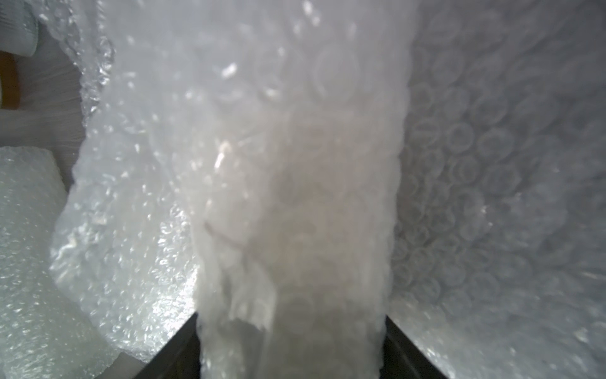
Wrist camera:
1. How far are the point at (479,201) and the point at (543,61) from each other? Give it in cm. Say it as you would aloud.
Four centimetres
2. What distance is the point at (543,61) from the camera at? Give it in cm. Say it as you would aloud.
Six centimetres
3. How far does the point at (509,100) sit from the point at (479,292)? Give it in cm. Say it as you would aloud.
Seven centimetres
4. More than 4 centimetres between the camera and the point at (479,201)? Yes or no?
Yes
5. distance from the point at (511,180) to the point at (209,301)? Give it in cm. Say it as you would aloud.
Eleven centimetres
